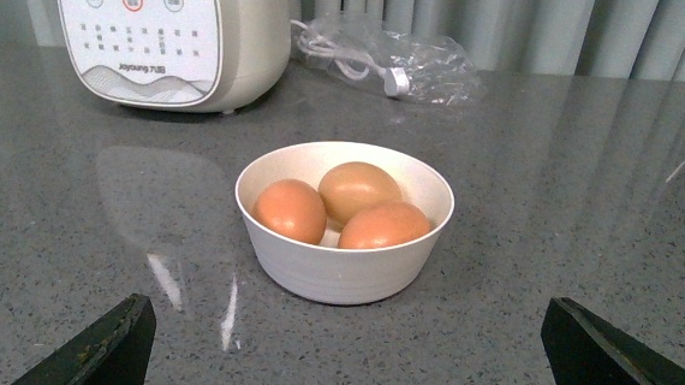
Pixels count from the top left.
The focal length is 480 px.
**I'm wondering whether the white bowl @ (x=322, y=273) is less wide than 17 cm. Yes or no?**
Yes

